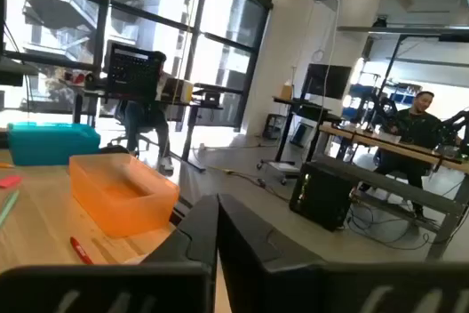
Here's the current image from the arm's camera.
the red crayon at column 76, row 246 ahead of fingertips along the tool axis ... 22 cm
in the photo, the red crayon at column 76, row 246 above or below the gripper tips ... below
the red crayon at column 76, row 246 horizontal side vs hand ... left
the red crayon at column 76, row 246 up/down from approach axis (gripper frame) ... down by 19 cm
